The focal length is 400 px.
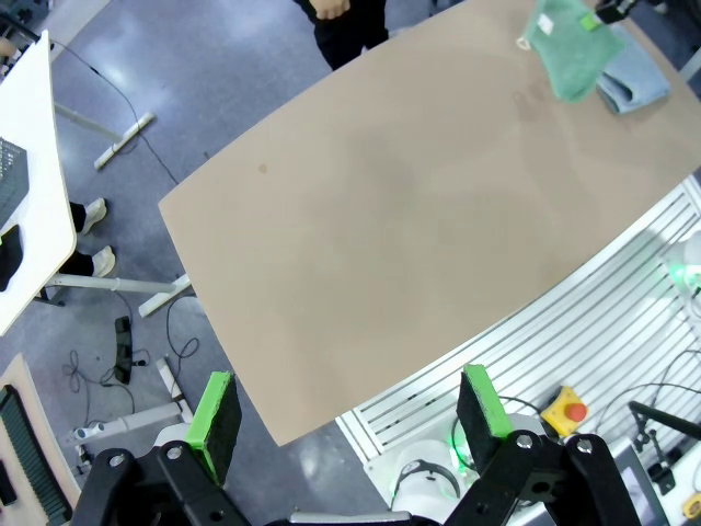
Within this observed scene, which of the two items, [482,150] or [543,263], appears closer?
[543,263]

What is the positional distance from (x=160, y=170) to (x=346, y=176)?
157.6 cm

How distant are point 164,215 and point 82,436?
863mm

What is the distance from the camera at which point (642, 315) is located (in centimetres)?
71.4

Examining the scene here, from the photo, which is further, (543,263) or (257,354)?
(257,354)

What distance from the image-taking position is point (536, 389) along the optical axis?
75.5 centimetres

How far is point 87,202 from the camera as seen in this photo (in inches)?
79.98

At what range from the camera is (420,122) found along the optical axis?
2.374 feet

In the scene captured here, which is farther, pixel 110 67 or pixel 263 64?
pixel 110 67

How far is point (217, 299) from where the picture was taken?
77.8 cm

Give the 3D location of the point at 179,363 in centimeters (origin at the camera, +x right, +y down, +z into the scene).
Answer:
(-82.9, 45.2, 177.6)

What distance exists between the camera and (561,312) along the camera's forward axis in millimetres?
759

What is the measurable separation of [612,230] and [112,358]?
2.252 metres

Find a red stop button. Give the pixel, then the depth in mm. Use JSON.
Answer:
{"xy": [564, 411], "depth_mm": 675}

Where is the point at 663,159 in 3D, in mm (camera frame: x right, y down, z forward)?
(640, -226, 607)

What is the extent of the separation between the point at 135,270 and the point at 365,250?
163.8cm

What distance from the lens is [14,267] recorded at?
0.953m

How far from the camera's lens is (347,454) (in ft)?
5.172
